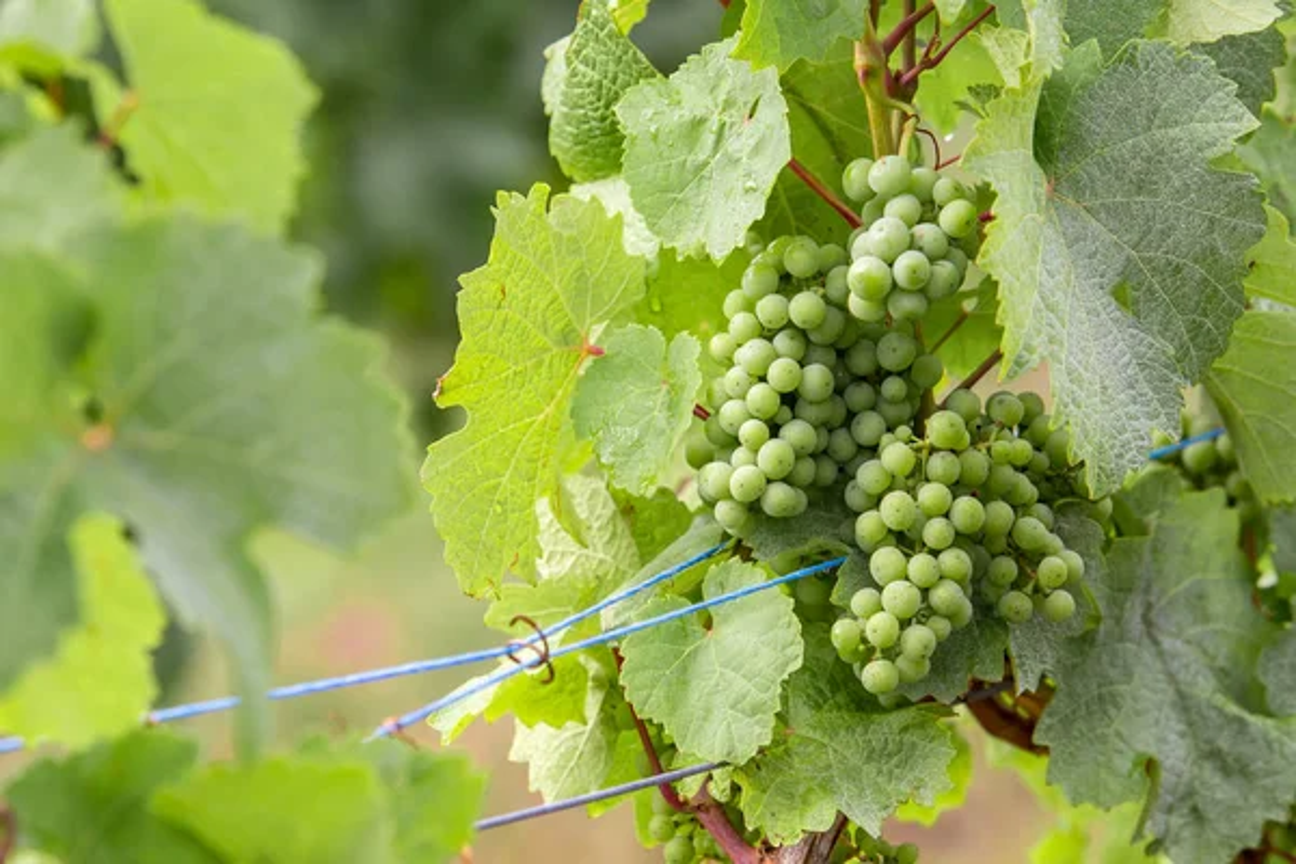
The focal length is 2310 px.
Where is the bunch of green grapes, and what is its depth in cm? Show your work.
Location: (955, 534)
Edge pixels: (865, 687), (1037, 398)
Apparent size = √((1037 − 865)² + (687 − 398)²) = 336 px
Real size ≈ 11.9 cm
Distance = focal length × real size / apparent size = 2310 × 11.9 / 336 = 81.8 cm
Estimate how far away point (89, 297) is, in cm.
59.5
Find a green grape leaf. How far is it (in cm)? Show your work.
Location: (1115, 238)
Edge pixels: (1111, 489), (1124, 52)
Apparent size = √((1124 − 1111)² + (489 − 52)²) = 437 px
Real size ≈ 15.6 cm
Distance = focal length × real size / apparent size = 2310 × 15.6 / 437 = 82.5 cm
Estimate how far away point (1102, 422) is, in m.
0.798
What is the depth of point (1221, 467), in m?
1.016
